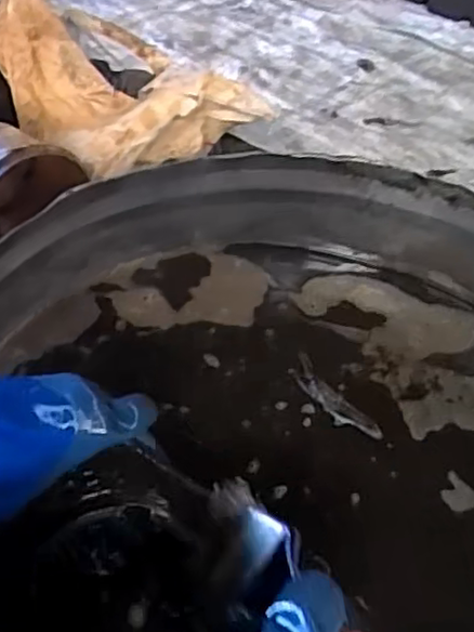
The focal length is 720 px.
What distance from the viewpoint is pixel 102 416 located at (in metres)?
0.379

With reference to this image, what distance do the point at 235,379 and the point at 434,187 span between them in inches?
9.28

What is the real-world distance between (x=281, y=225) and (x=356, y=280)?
8.5cm

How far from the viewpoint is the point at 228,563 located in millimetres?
437

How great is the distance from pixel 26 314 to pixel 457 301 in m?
0.381

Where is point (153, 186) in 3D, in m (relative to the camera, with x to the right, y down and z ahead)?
(-0.069, -0.107, 0.581)

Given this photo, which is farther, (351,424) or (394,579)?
(351,424)

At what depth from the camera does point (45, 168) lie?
0.946 m

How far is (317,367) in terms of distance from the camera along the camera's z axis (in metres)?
0.598

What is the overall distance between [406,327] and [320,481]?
0.573 ft

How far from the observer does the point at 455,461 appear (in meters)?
0.562

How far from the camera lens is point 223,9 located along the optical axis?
56.65 inches

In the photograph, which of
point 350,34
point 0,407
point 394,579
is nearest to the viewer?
point 0,407

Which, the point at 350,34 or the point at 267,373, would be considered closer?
the point at 267,373

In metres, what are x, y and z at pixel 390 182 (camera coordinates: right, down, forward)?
(0.132, -0.116, 0.626)

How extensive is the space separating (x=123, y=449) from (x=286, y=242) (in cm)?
31.0

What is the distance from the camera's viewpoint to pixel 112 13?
1.388 m

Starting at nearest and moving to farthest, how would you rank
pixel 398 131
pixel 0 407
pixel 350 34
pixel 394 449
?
1. pixel 0 407
2. pixel 394 449
3. pixel 398 131
4. pixel 350 34

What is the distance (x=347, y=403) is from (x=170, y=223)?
214mm

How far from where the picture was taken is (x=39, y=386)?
1.216 ft

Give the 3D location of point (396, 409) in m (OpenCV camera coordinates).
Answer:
(0.126, 0.074, 0.591)

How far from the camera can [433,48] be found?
1.413m

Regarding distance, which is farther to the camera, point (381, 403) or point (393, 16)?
point (393, 16)
